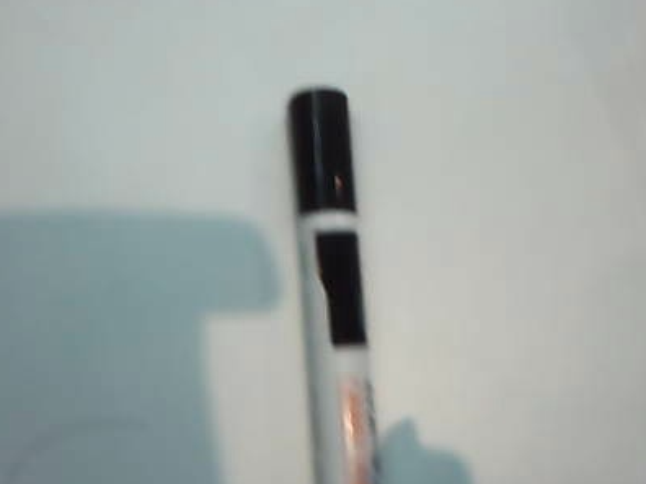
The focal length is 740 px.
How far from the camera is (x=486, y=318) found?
0.634ft

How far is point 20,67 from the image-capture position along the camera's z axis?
200 millimetres

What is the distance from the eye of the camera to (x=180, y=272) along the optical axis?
0.19m

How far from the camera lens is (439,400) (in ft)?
0.62

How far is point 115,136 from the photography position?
0.20m

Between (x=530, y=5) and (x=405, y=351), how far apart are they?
10.4 centimetres

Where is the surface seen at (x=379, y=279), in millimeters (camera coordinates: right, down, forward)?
(15, 10, 194)

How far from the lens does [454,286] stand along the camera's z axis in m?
0.19

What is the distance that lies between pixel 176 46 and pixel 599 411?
14.8 cm

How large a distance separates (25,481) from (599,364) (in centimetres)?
14.7

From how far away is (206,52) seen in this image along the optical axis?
0.664 feet

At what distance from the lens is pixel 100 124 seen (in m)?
0.20

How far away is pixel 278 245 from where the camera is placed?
7.66 inches

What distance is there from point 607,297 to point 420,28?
0.09m

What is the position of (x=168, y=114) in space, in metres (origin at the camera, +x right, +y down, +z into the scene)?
(-0.040, -0.033, 0.199)

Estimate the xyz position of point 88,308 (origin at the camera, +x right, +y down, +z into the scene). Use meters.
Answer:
(-0.058, 0.017, 0.190)

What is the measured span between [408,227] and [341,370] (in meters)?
0.04
